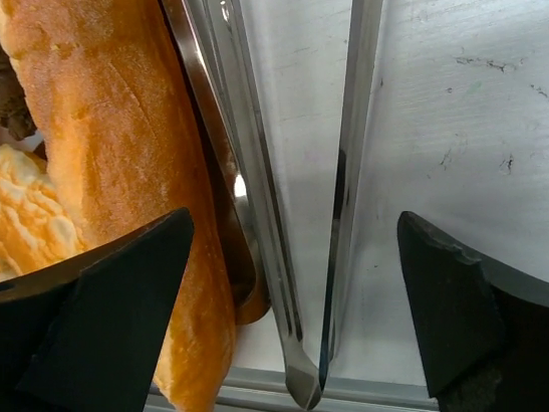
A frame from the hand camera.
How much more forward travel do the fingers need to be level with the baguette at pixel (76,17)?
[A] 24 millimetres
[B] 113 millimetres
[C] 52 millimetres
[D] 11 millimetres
C
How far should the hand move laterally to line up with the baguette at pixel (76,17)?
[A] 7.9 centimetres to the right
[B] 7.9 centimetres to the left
B
